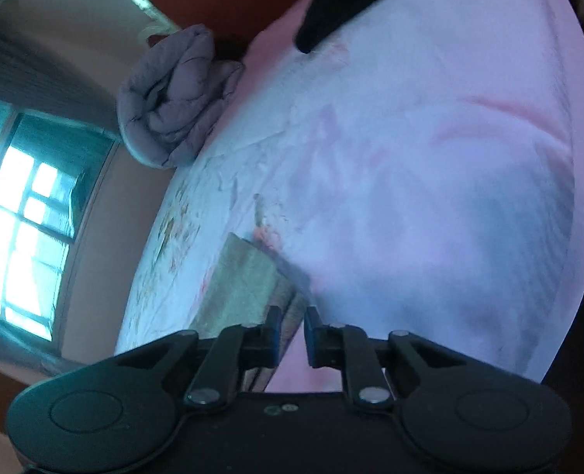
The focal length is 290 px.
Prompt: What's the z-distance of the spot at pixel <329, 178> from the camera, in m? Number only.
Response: 0.214

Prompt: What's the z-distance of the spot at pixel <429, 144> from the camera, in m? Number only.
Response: 0.146

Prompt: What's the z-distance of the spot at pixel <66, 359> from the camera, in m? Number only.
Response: 1.434

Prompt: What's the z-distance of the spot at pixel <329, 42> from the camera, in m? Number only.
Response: 0.340

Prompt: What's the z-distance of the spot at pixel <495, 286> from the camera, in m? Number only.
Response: 0.092

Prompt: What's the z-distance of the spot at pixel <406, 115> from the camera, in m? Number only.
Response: 0.169

